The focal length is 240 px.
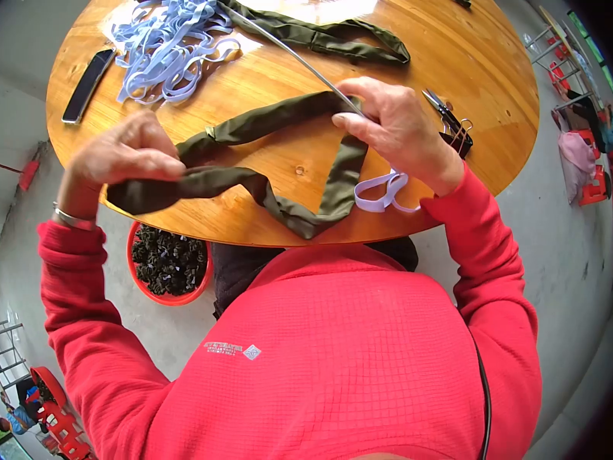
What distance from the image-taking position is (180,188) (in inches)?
6.83

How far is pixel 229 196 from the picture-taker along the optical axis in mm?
260

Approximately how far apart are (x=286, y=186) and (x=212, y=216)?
0.306 ft

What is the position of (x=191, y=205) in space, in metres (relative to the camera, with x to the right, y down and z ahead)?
(-0.136, -0.029, 0.256)

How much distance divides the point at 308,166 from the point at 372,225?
0.099m

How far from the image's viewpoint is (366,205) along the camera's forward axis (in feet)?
0.784

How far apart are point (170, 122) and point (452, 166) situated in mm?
334

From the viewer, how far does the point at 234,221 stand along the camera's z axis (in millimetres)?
261

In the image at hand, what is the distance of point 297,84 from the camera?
26.0cm

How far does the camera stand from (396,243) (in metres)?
0.500

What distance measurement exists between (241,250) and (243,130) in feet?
0.904

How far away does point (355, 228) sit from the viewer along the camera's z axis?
262 millimetres

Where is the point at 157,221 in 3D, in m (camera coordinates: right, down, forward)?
(-0.187, -0.010, 0.254)

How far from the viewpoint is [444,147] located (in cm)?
17.4

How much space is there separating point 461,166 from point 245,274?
1.313ft

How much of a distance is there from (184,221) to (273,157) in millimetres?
131

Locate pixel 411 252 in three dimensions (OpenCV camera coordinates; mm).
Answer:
(245, 52, 509)

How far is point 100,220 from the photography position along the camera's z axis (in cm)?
92.3
